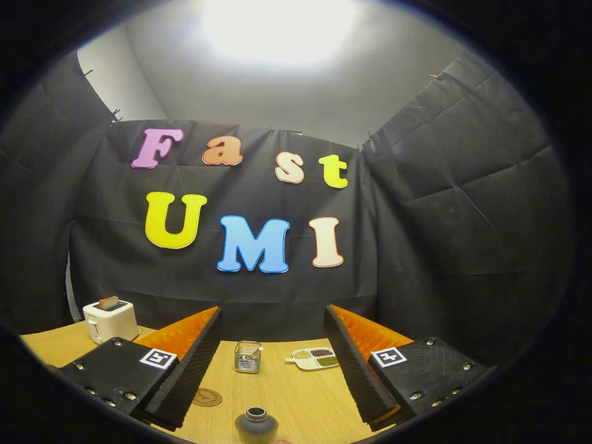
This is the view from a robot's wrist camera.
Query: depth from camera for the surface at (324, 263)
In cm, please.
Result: 89.9 cm.
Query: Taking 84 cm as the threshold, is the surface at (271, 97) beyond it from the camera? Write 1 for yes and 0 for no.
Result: 1
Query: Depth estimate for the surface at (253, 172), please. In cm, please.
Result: 99.3 cm.
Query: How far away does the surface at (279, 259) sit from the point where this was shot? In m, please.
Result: 0.870 m.
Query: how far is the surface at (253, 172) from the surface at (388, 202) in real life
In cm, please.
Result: 71.4 cm.
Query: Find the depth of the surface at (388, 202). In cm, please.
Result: 96.3 cm.
